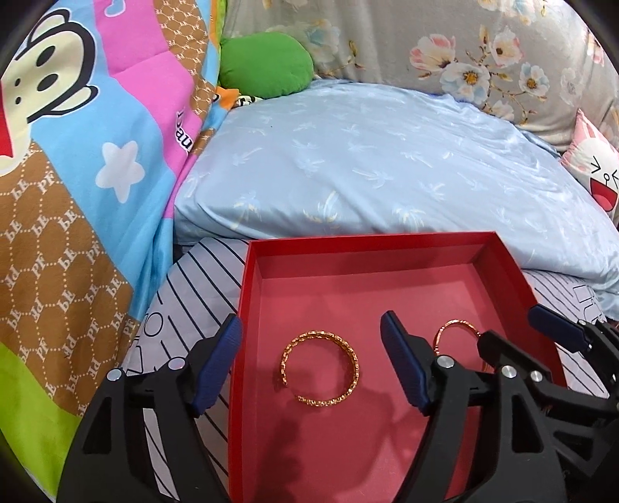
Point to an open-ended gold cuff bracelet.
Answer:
[320, 367]

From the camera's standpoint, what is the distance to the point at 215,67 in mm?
377

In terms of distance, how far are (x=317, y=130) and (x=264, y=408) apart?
0.403 metres

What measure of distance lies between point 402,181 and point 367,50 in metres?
0.741

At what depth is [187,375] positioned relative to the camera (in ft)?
0.208

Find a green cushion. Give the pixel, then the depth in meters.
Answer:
(267, 64), 0.561 meters

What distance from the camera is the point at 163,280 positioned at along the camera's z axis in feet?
0.752

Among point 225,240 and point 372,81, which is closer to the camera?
point 225,240

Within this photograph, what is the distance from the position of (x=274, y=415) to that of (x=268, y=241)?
0.435ft

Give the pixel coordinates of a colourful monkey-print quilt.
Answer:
(77,154)

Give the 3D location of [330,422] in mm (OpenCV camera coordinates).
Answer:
(15, 118, 133)

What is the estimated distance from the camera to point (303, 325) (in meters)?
0.186

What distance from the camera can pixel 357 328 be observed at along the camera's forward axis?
18.3cm

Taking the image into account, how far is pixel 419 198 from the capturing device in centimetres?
24.7

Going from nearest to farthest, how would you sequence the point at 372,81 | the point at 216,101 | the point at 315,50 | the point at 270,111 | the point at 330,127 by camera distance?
1. the point at 330,127
2. the point at 216,101
3. the point at 270,111
4. the point at 315,50
5. the point at 372,81

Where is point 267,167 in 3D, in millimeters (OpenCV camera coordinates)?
(-53, -107, 286)

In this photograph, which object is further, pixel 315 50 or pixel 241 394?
pixel 315 50

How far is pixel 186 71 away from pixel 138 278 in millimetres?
310

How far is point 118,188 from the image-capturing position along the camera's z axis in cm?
16.7

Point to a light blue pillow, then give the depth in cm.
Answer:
(368,163), 29.6 cm

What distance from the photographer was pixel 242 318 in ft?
0.474

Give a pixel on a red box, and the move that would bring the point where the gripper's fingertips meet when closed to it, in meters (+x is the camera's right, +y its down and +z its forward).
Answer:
[247,279], offset (-0.044, -0.015, 0.036)
